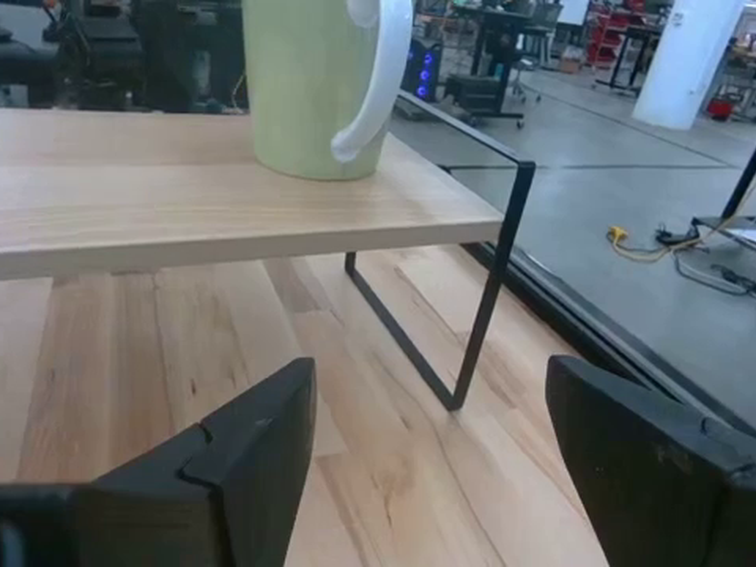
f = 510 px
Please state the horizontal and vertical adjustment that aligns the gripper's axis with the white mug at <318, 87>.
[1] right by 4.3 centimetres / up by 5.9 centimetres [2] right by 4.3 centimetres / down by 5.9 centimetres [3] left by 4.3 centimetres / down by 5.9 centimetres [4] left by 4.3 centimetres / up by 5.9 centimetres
4

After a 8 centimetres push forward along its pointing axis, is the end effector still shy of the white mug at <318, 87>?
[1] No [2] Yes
2

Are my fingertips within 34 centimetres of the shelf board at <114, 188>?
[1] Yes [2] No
1

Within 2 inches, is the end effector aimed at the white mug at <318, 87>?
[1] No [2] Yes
1

